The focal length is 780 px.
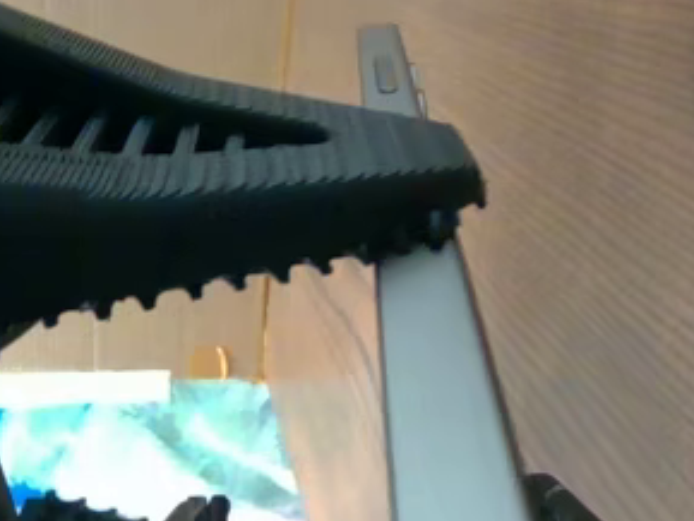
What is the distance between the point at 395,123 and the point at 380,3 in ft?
1.324

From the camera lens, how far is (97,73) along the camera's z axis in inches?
3.30

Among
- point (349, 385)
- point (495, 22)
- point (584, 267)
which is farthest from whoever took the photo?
point (349, 385)

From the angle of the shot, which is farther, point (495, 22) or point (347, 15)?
point (347, 15)

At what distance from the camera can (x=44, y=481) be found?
0.891 metres

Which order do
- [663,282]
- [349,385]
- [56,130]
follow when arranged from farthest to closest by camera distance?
[349,385] → [663,282] → [56,130]

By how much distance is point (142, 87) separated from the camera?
3.28 inches

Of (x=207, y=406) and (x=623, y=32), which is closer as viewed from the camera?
(x=623, y=32)

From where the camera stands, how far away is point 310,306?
2.078 ft

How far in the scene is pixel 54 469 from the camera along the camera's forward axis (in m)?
0.887

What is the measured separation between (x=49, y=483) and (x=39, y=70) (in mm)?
909

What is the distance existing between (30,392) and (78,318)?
0.110m

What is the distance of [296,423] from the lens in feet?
2.228

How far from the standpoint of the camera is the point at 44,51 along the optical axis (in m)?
0.084

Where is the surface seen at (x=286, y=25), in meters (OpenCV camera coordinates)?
(-0.056, -0.221, 0.732)

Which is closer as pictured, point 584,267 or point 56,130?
point 56,130

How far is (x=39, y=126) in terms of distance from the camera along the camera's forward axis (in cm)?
8.1

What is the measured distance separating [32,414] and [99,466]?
10.3 cm

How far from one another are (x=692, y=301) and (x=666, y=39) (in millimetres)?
71

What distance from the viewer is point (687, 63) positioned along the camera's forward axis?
7.95 inches

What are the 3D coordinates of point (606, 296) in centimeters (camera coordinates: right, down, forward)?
(7.8, 1.1, 23.6)

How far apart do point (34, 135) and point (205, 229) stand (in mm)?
28

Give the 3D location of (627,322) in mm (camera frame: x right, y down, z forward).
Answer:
(81, 18, 225)
